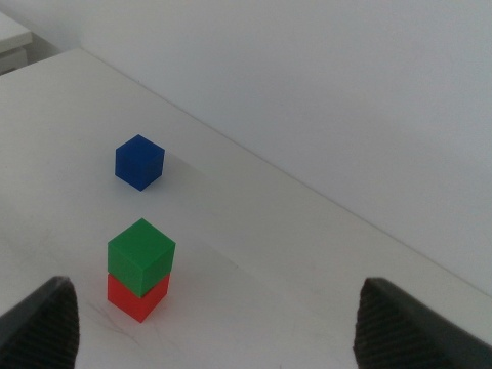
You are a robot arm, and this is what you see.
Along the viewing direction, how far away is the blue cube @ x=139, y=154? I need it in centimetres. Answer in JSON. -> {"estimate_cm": 64.3}
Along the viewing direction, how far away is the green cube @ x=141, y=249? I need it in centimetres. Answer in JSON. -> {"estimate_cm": 46.7}
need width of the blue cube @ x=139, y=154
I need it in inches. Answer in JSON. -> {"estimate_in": 2.9}
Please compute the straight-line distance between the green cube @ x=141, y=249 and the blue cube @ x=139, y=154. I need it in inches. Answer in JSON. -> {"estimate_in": 8.2}
